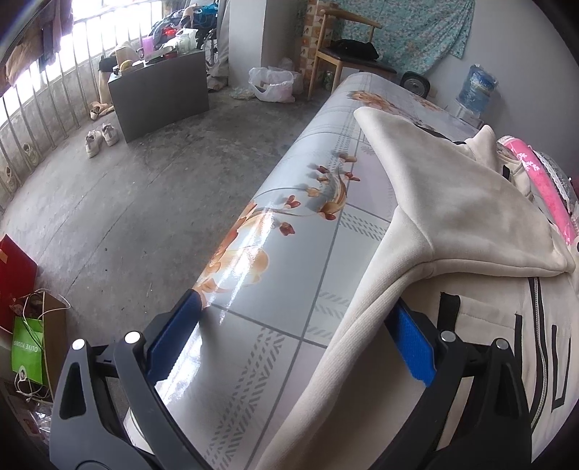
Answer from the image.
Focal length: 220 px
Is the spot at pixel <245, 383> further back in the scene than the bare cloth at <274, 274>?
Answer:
No.
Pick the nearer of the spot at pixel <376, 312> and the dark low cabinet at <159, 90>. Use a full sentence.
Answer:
Looking at the spot at pixel <376, 312> and the dark low cabinet at <159, 90>, what sits nearer the lens is the spot at pixel <376, 312>.
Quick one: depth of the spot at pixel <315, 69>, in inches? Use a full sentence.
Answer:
The range from the camera to the spot at pixel <315, 69> is 47.7 inches.
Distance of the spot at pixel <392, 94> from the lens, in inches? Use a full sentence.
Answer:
Seen from the camera, the spot at pixel <392, 94> lies at a depth of 14.7 inches.
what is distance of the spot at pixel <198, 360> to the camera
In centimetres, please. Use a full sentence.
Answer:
The distance between the lens and the spot at pixel <198, 360> is 9.2 centimetres.
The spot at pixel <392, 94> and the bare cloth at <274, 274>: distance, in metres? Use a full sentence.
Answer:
distance from the spot at pixel <392, 94> to the bare cloth at <274, 274> is roughly 0.460 metres
